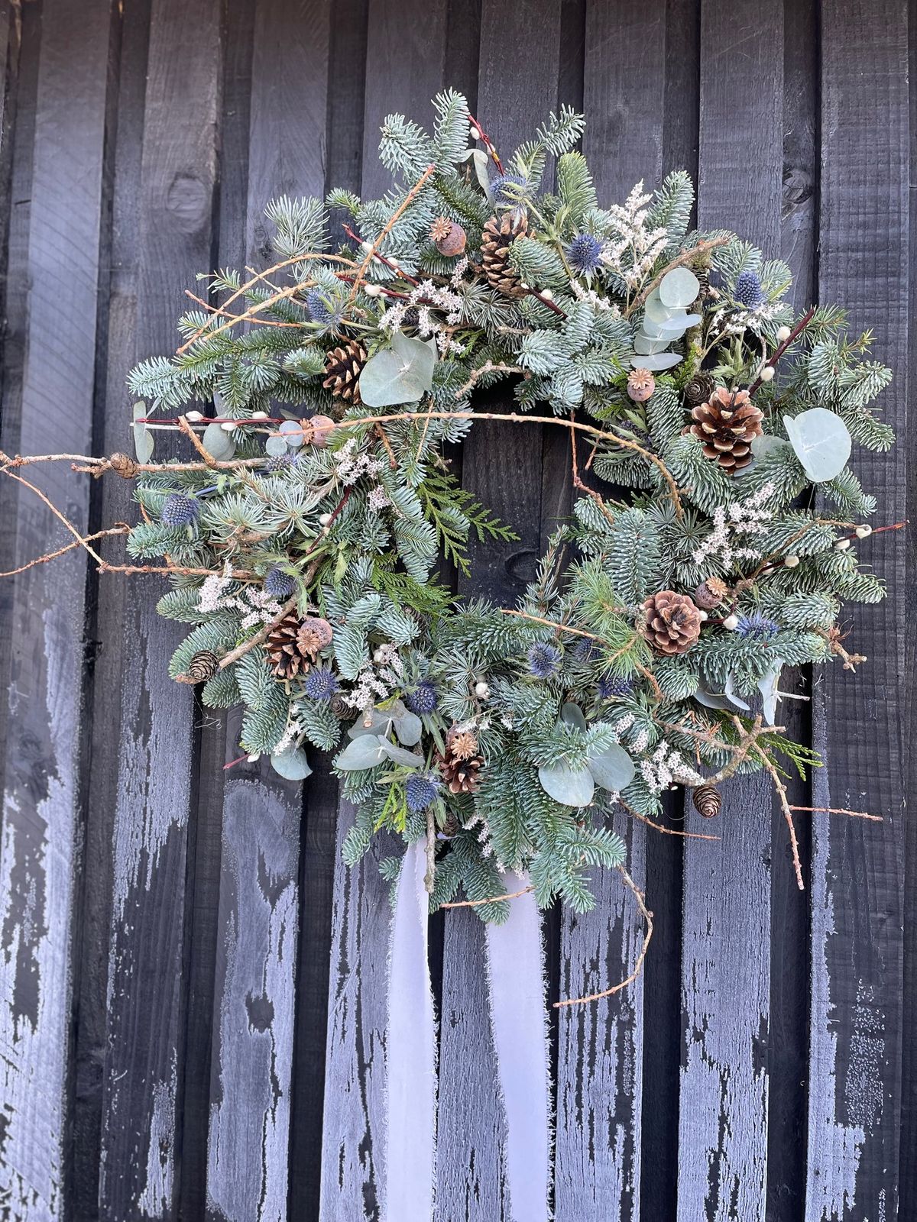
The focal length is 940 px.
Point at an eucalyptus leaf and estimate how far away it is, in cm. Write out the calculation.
Position in the image: (397, 373)
Opposite edges: (364, 401), (428, 348)
Apparent span = √((428 - 364)² + (401 - 348)²) = 83 px
Real span ≈ 5.8 cm
Distance from the camera = focal length × real span / apparent span = 940 × 5.8 / 83 = 65.7 cm
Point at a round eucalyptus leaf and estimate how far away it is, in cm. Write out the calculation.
Position in the image: (819, 443)
Opposite edges: (805, 412), (834, 476)
Apparent span = √((834 - 805)² + (476 - 412)²) = 70 px
Real span ≈ 4.6 cm
Distance from the camera = focal length × real span / apparent span = 940 × 4.6 / 70 = 61.8 cm
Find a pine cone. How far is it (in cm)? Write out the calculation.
Position in the image: (727, 427)
Opposite edges: (723, 386), (733, 470)
Apparent span = √((733 - 723)² + (470 - 386)²) = 85 px
Real span ≈ 5.7 cm
Distance from the camera = focal length × real span / apparent span = 940 × 5.7 / 85 = 63.0 cm
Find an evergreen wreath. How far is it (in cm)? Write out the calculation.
Position in the image: (387, 506)
Opposite edges: (270, 207), (796, 867)
Apparent span = √((796 - 270)² + (867 - 207)²) = 844 px
Real span ≈ 60.6 cm
Distance from the camera = focal length × real span / apparent span = 940 × 60.6 / 844 = 67.5 cm
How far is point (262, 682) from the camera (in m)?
0.701
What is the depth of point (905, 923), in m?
0.761
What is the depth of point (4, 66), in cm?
87.6
